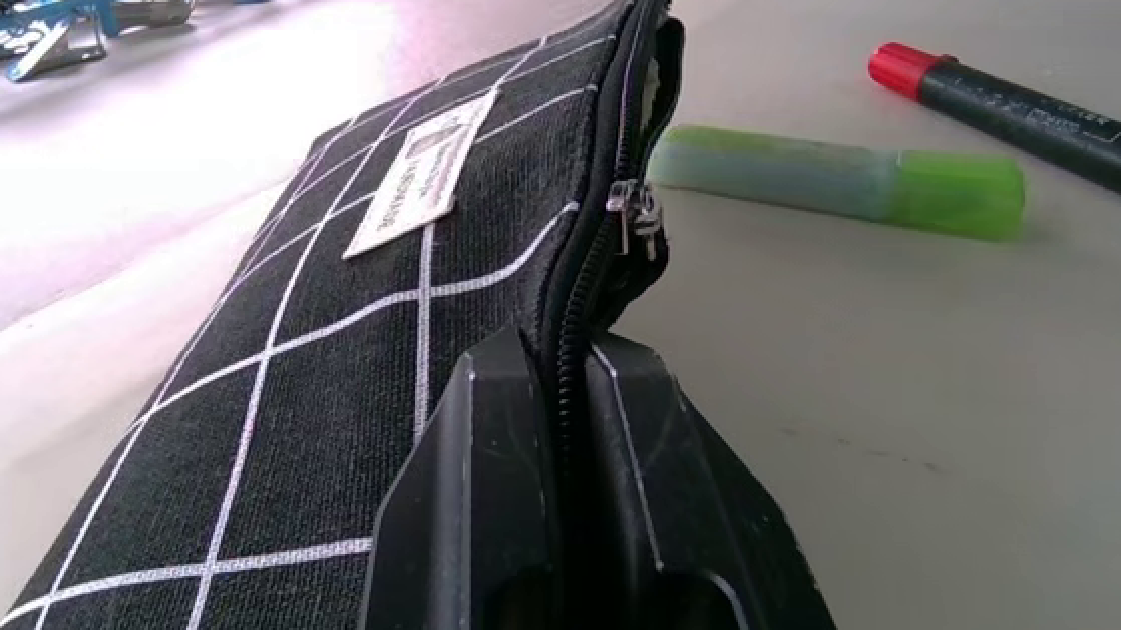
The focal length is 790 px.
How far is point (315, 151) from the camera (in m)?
0.242
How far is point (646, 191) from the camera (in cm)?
11.7
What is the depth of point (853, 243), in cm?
23.4
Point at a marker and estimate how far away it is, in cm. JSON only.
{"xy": [1061, 133], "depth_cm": 25.8}
